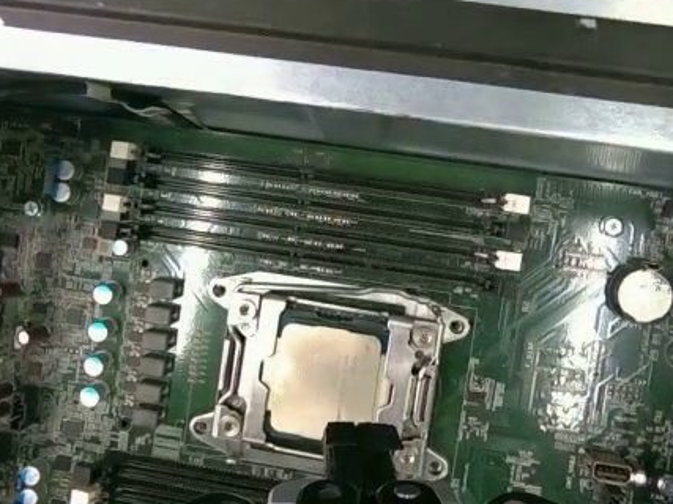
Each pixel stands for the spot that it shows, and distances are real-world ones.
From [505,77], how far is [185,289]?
18.7 cm

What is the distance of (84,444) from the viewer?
0.262 metres

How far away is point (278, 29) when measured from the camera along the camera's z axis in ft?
0.313

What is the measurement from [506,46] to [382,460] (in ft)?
0.300

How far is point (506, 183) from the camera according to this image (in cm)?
24.3

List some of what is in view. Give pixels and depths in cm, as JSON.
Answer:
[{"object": "socket", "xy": [232, 381], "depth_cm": 25.1}]

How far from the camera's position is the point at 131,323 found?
0.257m

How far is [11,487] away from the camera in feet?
0.869

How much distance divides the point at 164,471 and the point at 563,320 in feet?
0.560

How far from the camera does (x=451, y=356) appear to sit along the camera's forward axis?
25.1cm

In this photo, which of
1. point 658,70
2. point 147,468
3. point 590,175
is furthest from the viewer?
point 147,468

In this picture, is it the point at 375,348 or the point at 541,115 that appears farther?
the point at 375,348

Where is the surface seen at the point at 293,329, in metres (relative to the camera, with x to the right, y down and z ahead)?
(-0.017, 0.030, 0.245)

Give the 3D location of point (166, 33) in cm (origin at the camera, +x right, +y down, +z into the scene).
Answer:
(-2.7, -3.5, 9.7)

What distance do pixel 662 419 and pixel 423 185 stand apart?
13.0 cm

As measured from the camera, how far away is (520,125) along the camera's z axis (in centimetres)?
9.6

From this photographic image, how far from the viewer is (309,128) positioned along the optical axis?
230mm
